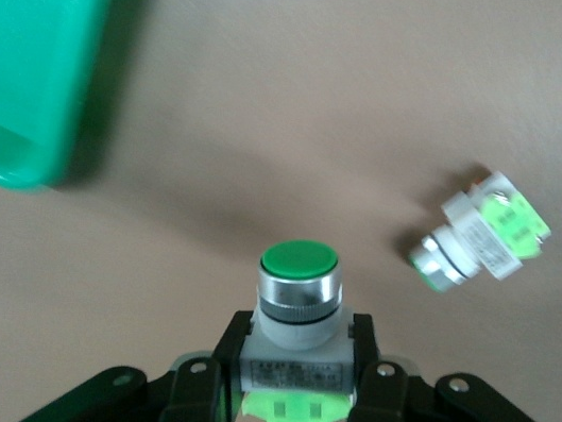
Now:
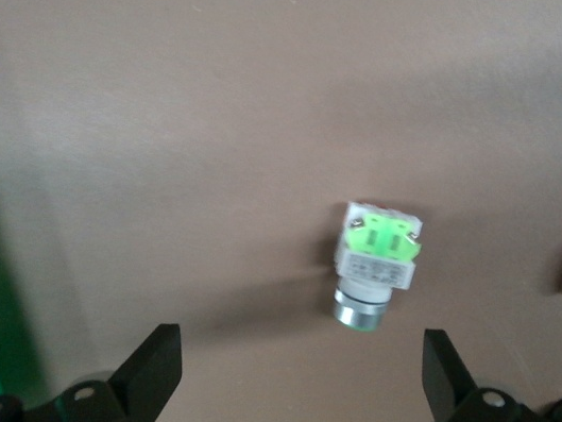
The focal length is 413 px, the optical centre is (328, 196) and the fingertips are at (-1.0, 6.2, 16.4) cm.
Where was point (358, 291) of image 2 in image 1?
[454, 252]
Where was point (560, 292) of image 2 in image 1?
out of view
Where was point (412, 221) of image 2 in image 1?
[547, 227]
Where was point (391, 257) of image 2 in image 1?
[507, 245]
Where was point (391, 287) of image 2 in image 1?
[485, 268]
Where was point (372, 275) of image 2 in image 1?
[480, 247]
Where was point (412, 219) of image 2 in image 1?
[546, 225]
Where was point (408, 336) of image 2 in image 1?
[452, 315]
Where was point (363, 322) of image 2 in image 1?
[438, 281]
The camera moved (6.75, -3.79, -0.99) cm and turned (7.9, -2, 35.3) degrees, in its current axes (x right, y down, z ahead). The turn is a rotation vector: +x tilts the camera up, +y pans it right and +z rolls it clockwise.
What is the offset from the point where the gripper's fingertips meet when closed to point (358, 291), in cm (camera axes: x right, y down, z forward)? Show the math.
Match in image 1: (454, 252)
Lens distortion: small
Corrected for the turn = (454, 252) rotated by (-7.9, 2, -35.3) degrees = (498, 218)
Parallax in x = 498 − 358 = 140 px
Pixels from centre = 498 − 328 = 170 px
Depth = (focal length × move right − pixels from centre × move ahead) ÷ parallax = (413 × 6.75 − 170 × (-0.99)) ÷ 140 = (2787.75 − (-168.3)) ÷ 140 = 2956.05 ÷ 140 = 21.1 cm
Right of the camera = (x − centre x) × depth ÷ focal length = (358 − 328) × 21.1 ÷ 413 = 1.5 cm
Down from the camera = (y − centre y) × depth ÷ focal length = (291 − 196) × 21.1 ÷ 413 = 4.9 cm
From the fingertips = (right, down, depth) − fingertips = (1.5, 4.9, 21.1) − (-1.0, 6.2, 16.4) = (2.5, -1.3, 4.7) cm
If I closed now, would that point be between the fingertips? no
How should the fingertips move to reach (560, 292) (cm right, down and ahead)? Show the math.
Match in image 1: out of view, so can't triangulate
Estimated depth ≈ 24.1 cm
Right of the camera ≈ 13.7 cm
Down from the camera ≈ 5.7 cm
From the fingertips = (right, down, depth) − fingertips = (13.7, 5.7, 24.1) − (-1.0, 6.2, 16.4) = (14.7, -0.5, 7.7) cm
If I closed now, would that point be between the fingertips? no
